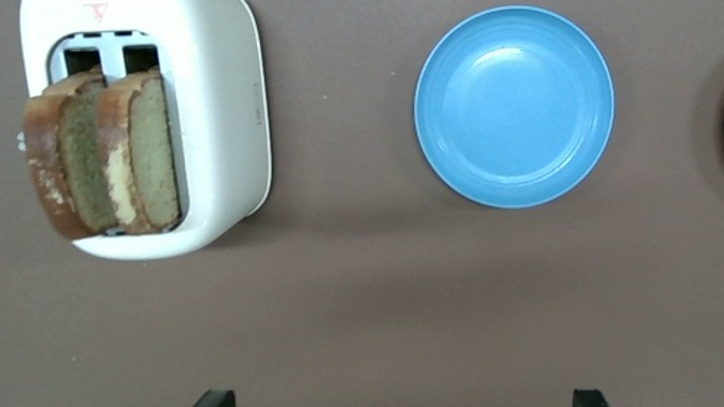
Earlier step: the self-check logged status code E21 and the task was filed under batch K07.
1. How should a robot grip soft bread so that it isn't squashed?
Hold it gently by the crust with light, even pressure.
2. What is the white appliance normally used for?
It is used to brown slices of bread with heat.
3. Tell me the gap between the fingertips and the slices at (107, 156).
28.1 cm
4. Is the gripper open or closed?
Open
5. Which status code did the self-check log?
E21
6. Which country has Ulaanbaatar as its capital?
Ulaanbaatar is the capital of Mongolia.
